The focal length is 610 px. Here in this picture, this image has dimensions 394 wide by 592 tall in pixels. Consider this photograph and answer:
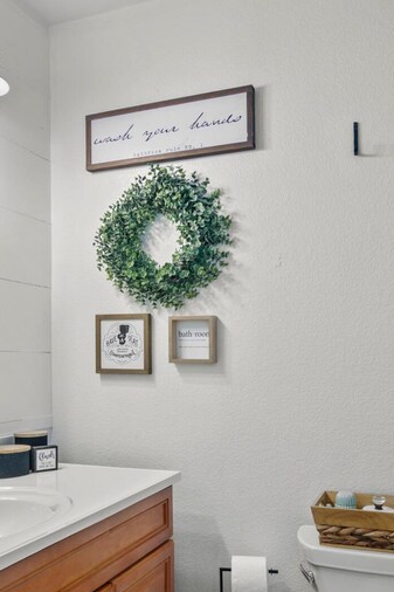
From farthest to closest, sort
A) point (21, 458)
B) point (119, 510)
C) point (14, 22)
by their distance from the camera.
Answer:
1. point (14, 22)
2. point (21, 458)
3. point (119, 510)

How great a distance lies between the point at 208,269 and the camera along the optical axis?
206 cm

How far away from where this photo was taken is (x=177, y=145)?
2176mm

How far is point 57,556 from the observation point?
1235 mm

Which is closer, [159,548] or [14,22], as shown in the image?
[159,548]

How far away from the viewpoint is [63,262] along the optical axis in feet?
7.51

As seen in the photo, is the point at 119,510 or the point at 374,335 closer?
the point at 119,510

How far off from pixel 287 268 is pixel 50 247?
2.91ft

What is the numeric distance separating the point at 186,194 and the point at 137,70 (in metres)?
0.51

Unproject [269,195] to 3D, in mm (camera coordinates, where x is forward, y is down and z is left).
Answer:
(2062, -310, -230)

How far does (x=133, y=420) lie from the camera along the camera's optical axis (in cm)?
212

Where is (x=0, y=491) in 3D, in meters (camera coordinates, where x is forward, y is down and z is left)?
(1.61, 0.54, 0.54)

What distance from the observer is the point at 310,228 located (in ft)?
6.58

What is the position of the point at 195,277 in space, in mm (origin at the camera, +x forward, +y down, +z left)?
(2063, -53, 6)

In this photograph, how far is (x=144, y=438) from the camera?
2.10 meters

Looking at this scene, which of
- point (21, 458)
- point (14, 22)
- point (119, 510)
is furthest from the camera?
point (14, 22)

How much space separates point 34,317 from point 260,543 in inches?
43.6

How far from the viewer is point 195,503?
2017mm

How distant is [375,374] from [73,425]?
1.08 m

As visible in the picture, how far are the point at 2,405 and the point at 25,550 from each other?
0.93 m

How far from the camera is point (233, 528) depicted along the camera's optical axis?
1.96 metres

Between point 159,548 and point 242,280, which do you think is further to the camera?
point 242,280

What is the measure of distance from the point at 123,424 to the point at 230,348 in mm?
475
